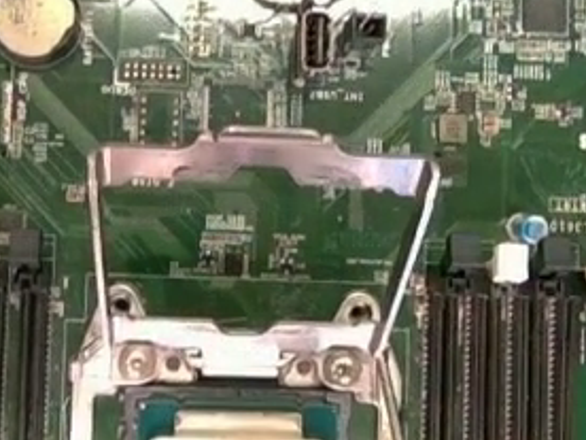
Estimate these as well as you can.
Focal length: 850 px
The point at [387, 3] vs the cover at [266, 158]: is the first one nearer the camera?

no

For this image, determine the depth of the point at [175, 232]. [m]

Estimated at 0.195 meters.

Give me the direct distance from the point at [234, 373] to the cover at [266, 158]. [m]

Straight line: 0.066 meters.

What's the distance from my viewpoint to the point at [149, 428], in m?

Maybe 0.187 meters.

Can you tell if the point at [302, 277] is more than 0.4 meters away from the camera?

no

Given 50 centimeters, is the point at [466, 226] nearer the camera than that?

yes

